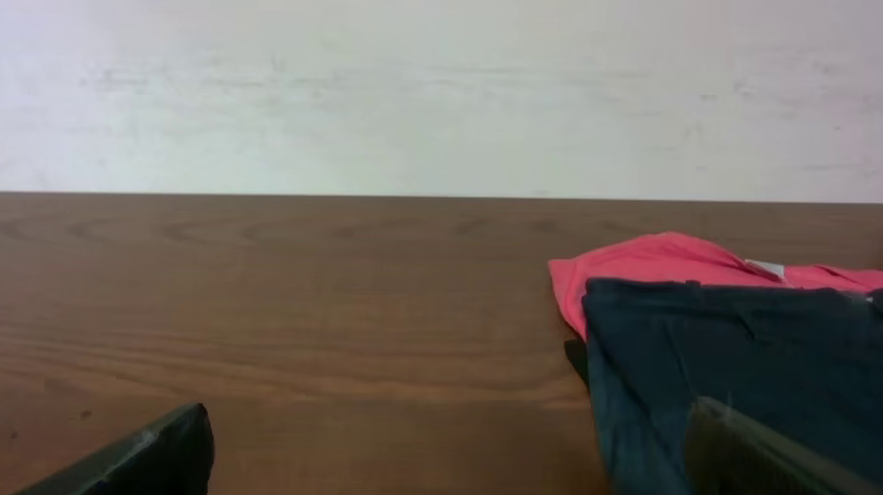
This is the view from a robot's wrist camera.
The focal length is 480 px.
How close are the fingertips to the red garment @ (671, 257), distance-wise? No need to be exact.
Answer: 0.43 meters.
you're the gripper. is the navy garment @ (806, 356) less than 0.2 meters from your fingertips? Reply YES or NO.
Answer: NO.
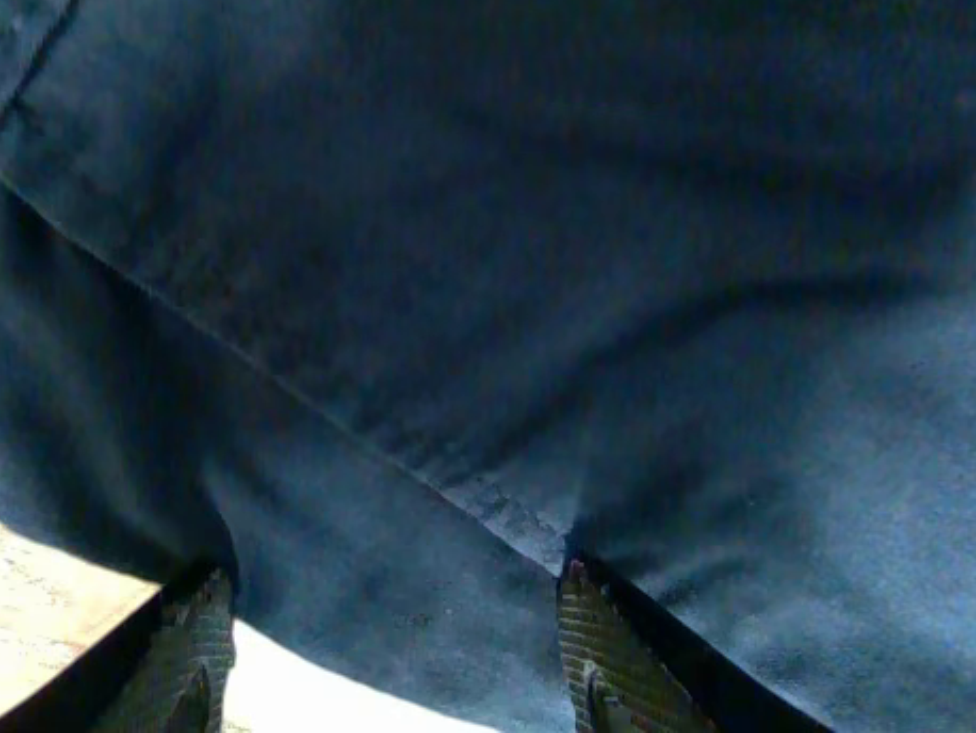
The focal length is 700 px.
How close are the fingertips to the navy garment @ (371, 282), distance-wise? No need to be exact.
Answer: 0.04 meters.
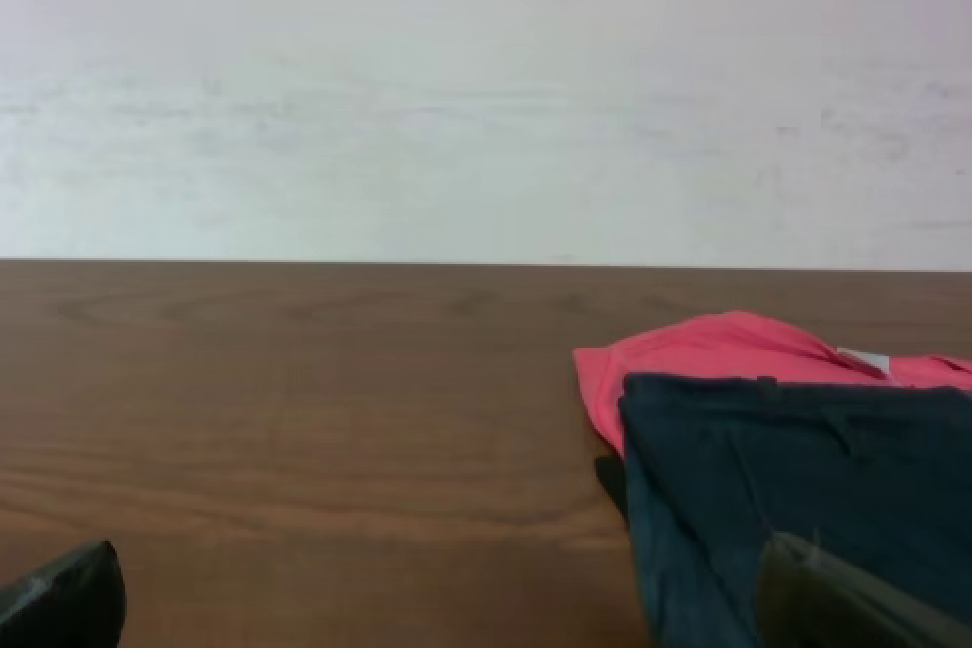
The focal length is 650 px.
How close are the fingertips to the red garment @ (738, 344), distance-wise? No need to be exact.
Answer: 0.43 meters.
